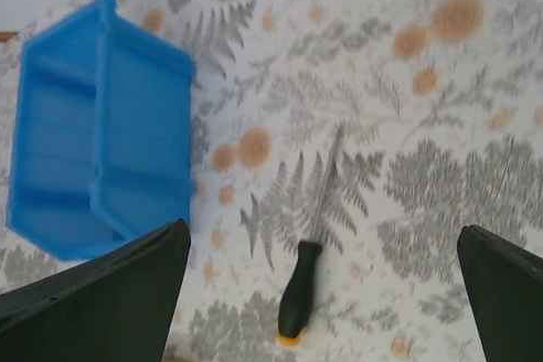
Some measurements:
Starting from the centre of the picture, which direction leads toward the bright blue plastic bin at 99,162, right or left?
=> Left
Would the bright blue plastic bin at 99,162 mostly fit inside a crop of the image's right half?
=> No
